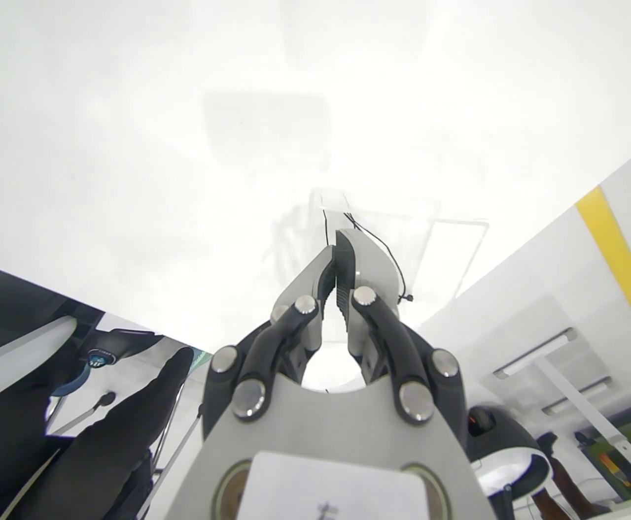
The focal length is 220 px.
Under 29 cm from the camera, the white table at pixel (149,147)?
Yes
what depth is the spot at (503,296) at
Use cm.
109.5 cm
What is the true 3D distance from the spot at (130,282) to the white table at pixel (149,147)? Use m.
0.101 m
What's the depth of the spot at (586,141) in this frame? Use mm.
142 mm
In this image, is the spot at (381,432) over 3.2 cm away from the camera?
Yes
